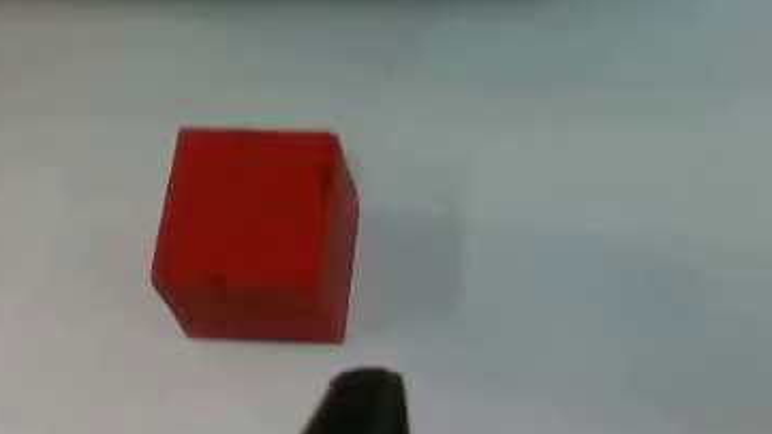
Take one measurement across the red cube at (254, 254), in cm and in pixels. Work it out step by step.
Physical span ≈ 6.3 cm
Edges: (251, 338), (260, 131)
Apparent span = √((260 - 251)² + (338 - 131)²) = 207 px
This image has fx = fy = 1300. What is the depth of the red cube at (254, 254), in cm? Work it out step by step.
Depth = focal length · physical span / apparent span = 1300 · 6.3 / 207 = 39.6 cm
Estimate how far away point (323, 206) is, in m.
0.366
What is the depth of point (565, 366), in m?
0.389
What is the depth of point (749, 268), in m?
0.401
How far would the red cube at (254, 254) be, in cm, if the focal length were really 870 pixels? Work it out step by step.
Depth = focal length · physical span / apparent span = 870 · 6.3 / 207 = 26.5 cm
